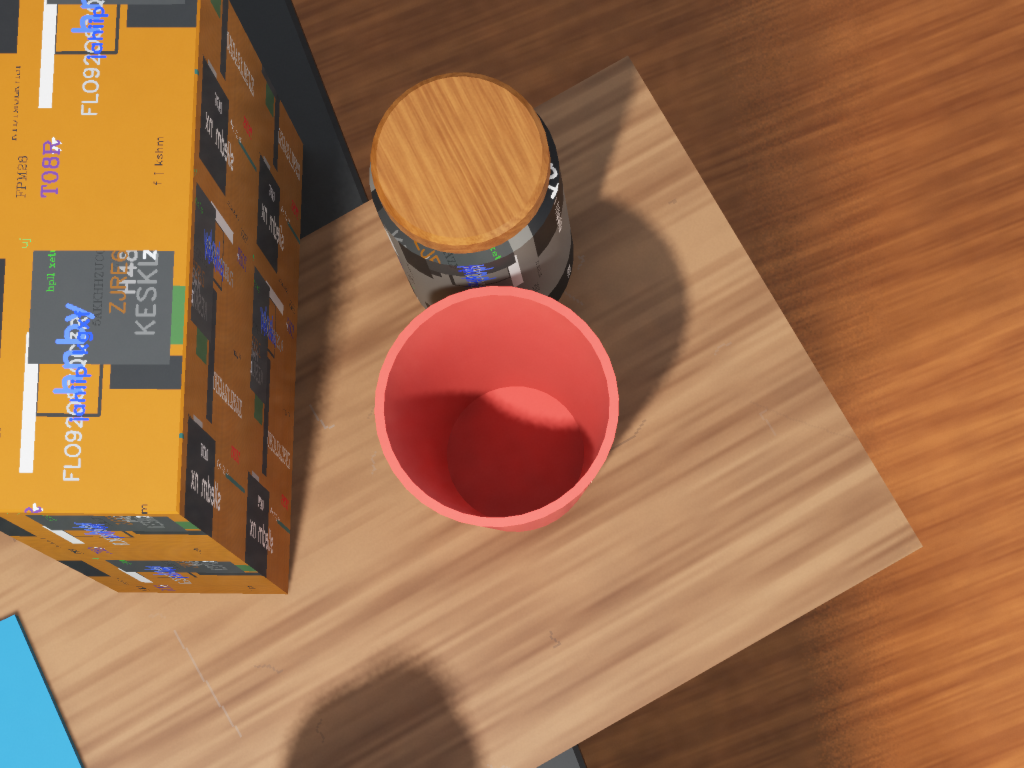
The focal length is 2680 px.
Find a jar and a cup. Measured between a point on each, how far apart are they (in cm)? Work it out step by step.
Jar: pixel (471, 189), depth ≈ 84.0 cm
Cup: pixel (497, 408), depth ≈ 96.4 cm
Difference in the image plane ≈ 7.0 cm
Depth difference = 96.4 − 84.0 = 12.4 cm
Distance = √(difference in the image plane² + depth difference²) = √(7.0² + 12.4²) = 14.2 cm
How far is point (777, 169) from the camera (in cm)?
168.9
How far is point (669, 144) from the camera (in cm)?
98.2
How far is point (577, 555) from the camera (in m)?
0.957
